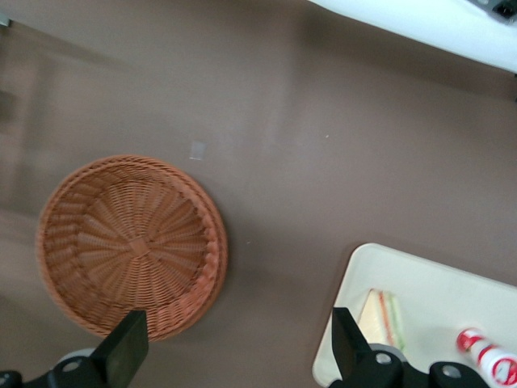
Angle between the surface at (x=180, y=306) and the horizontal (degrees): 56
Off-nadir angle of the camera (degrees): 3
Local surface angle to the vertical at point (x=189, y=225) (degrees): 88
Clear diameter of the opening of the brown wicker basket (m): 0.274
